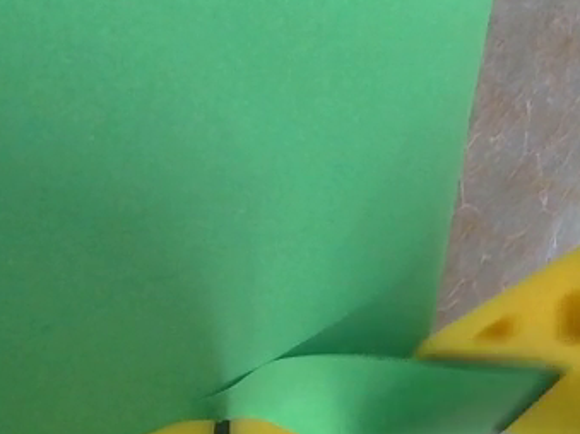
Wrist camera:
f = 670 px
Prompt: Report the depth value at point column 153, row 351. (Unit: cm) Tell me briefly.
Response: About 8.0 centimetres.

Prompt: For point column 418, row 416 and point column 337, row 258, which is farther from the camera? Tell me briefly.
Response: Point column 418, row 416, it's more distant.

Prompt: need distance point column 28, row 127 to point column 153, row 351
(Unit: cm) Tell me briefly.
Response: ~3.3 centimetres

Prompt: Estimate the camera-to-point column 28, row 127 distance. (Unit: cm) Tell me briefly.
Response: Depth: 5.8 centimetres.

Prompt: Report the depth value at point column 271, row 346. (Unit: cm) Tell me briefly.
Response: Close to 9.7 centimetres.

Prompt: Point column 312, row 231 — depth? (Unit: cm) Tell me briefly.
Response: 9.5 centimetres.

